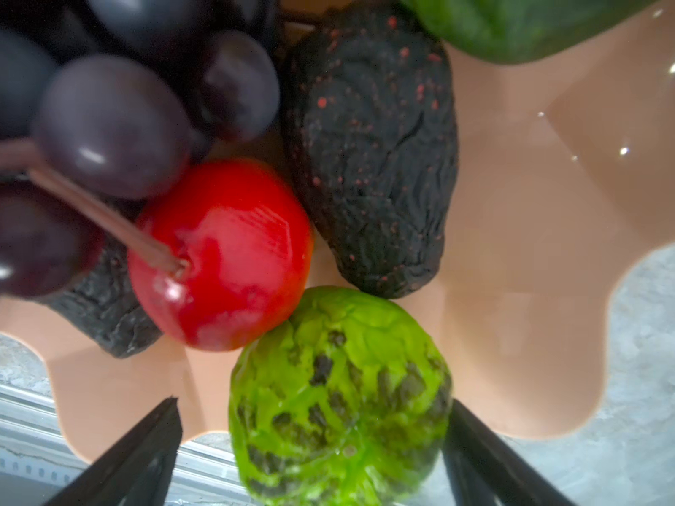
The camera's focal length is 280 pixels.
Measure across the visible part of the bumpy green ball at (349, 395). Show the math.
Actual span ≈ 6.2 cm
Opposite edges: (230, 395), (450, 395)
Span in the image = 450 - 230 = 220 px
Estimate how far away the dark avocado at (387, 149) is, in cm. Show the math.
Actual span ≈ 4.8 cm
Opposite edges: (286, 159), (458, 142)
Span in the image = sqrt((458 - 286)^2 + (159 - 142)^2) = 173 px
Depth = focal length * actual span / span in the image = 280 * 4.8 / 173 = 7.8 cm
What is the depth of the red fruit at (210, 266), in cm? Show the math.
Actual span ≈ 4.4 cm
Opposite edges: (150, 316), (295, 197)
Span in the image = sqrt((295 - 150)^2 + (316 - 197)^2) = 188 px
Depth = focal length * actual span / span in the image = 280 * 4.4 / 188 = 6.6 cm
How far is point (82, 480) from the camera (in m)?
0.063
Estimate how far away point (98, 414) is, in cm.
11.8
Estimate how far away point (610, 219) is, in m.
0.091
